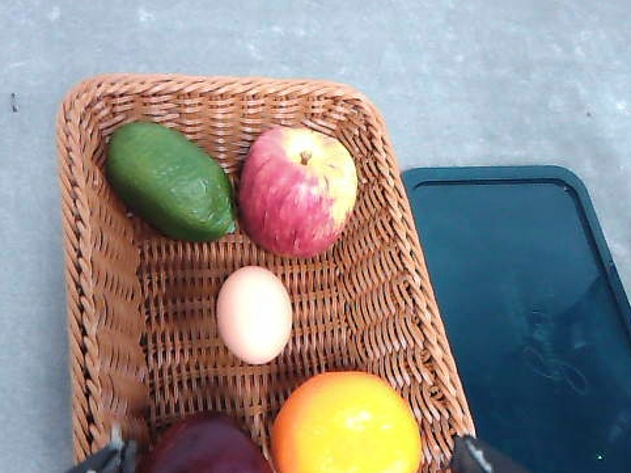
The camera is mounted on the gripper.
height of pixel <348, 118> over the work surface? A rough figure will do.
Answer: Its height is 53 mm.
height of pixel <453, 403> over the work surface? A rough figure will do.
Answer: Its height is 64 mm.
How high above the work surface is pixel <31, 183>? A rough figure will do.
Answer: It's 0 mm up.
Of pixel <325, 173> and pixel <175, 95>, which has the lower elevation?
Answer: It's pixel <175, 95>.
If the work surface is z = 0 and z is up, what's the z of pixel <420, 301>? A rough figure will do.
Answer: It's 62 mm up.
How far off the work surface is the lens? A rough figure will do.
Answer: The camera is at 349 mm.
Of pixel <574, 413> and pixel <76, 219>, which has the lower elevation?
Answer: It's pixel <574, 413>.
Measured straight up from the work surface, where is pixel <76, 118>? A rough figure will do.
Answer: Its height is 65 mm.
